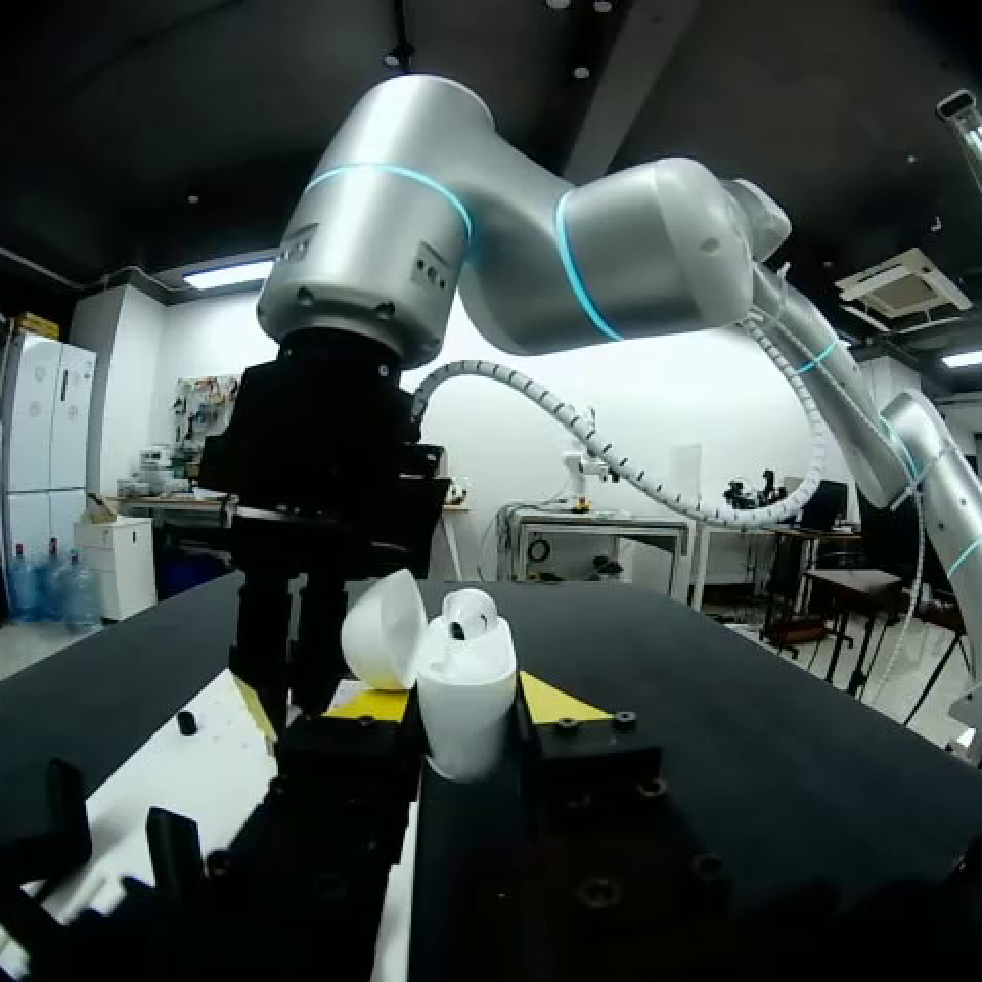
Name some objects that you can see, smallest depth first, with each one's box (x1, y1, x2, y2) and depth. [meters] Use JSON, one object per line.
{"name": "white cabinet", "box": [74, 516, 155, 620], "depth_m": 1.908}
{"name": "white workbench", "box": [497, 507, 696, 604], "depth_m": 2.319}

